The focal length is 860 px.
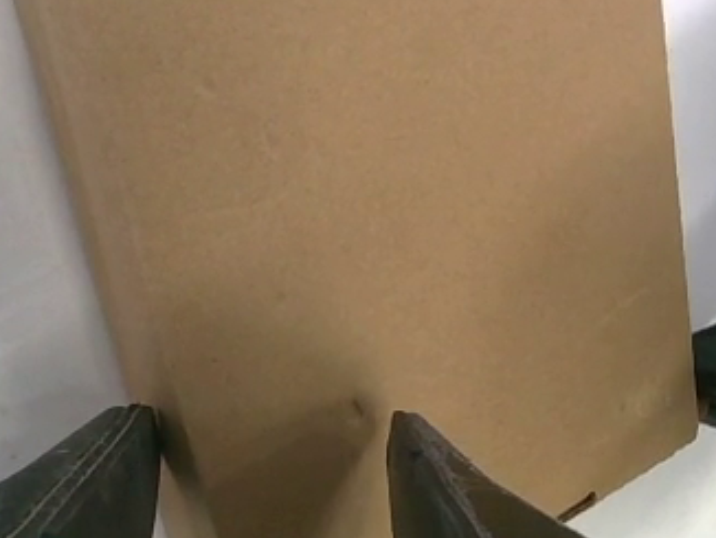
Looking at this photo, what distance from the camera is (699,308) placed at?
0.264 m

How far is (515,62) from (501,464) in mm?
82

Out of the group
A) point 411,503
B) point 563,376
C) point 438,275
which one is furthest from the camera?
point 563,376

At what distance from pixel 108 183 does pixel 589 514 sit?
172 mm

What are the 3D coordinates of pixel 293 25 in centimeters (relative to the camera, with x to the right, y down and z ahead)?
(-1.1, -4.0, 14.4)

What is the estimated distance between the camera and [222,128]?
139 mm

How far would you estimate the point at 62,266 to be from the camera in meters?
0.152

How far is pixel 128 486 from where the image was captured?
0.122 metres

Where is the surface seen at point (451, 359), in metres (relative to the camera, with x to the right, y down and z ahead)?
(0.018, 0.018, 0.171)

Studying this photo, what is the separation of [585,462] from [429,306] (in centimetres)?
6.3

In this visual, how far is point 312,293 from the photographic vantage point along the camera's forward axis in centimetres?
15.1

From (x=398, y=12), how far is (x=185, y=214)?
0.054m

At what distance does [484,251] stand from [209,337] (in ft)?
0.200

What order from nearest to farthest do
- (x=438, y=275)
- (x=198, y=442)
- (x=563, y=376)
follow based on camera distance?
(x=198, y=442), (x=438, y=275), (x=563, y=376)

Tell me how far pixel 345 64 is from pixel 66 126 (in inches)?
1.90

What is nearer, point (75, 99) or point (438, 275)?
point (75, 99)

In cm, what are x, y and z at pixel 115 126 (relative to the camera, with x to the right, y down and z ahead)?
(-3.7, -2.2, 13.0)

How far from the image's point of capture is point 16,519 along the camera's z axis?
0.289 feet

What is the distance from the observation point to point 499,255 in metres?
0.176

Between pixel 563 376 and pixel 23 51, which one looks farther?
pixel 563 376

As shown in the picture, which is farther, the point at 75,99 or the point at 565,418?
the point at 565,418

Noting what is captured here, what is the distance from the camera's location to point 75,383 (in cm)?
15.5

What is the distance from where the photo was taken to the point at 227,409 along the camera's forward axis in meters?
0.144
